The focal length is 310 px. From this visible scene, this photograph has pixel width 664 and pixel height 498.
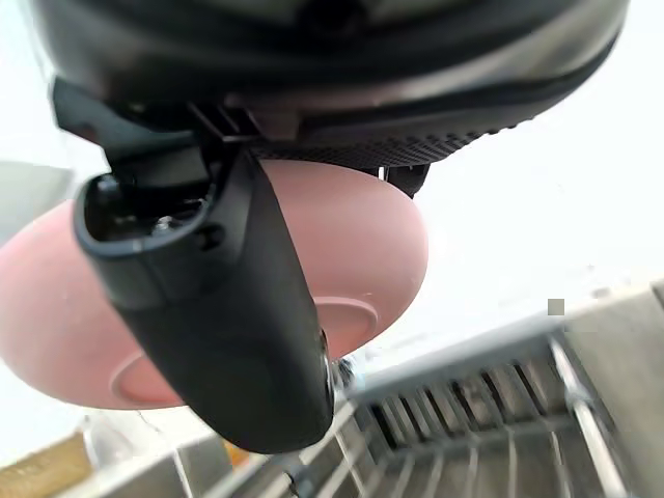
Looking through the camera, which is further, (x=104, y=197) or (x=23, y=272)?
(x=23, y=272)

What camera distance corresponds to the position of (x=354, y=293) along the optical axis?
11.8 centimetres

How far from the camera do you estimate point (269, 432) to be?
0.241 ft

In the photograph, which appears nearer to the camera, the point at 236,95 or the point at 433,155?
the point at 236,95

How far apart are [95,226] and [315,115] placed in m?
0.039

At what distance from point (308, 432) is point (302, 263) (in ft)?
0.167

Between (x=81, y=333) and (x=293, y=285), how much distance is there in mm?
76

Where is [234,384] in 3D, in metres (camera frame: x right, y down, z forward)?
(-0.020, 0.026, 0.062)

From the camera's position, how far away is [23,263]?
8.9 centimetres

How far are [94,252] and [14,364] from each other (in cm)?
9.1

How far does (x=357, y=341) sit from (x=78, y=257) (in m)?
0.122

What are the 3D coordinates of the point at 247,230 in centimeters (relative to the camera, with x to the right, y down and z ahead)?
(-1.6, -0.4, 5.4)

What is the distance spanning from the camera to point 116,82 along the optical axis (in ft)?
0.150

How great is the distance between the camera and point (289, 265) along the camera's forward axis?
66 mm

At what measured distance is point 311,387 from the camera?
73 mm

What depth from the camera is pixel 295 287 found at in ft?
0.220

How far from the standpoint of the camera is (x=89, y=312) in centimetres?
9.4

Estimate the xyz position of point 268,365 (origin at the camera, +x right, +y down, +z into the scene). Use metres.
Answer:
(-0.013, 0.022, 0.061)

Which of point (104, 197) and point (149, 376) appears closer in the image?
point (104, 197)

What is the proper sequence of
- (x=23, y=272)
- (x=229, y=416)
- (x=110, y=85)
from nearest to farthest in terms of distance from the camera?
(x=110, y=85), (x=229, y=416), (x=23, y=272)

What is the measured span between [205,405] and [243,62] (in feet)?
0.207

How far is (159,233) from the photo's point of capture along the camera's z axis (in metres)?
0.047

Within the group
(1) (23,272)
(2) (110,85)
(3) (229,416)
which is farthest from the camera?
(1) (23,272)
